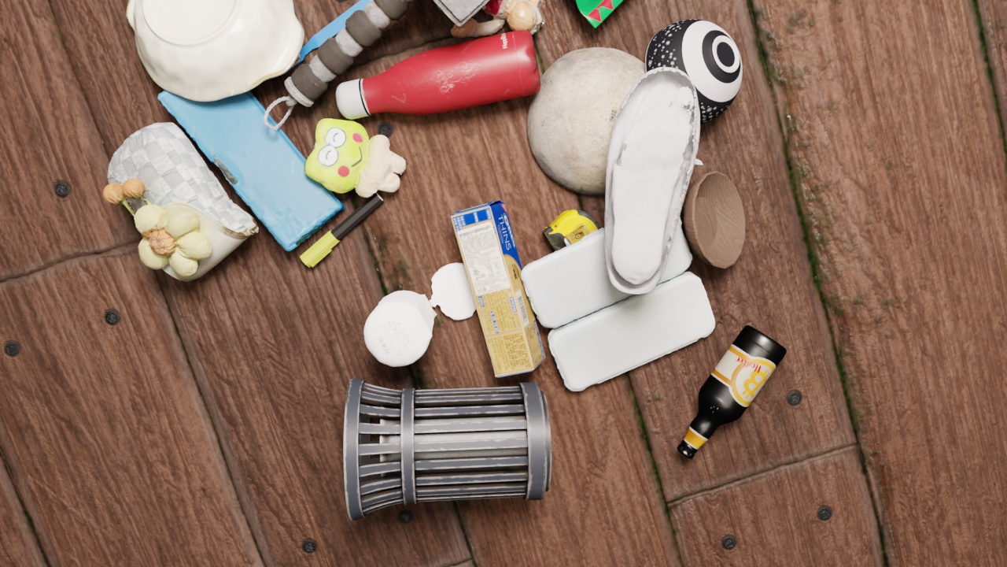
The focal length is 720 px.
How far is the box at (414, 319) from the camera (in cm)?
86.4
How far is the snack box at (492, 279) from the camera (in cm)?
87.9
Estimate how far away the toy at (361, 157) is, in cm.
86.4
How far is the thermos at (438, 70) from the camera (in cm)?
84.3
